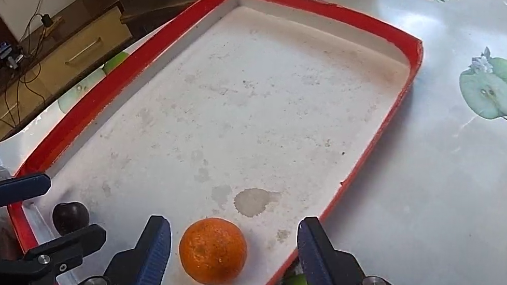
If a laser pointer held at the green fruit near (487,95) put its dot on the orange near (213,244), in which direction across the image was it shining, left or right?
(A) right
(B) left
B
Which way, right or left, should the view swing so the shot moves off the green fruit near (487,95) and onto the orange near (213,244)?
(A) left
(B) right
A
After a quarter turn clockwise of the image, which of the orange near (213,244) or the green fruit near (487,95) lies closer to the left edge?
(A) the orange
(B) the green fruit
A
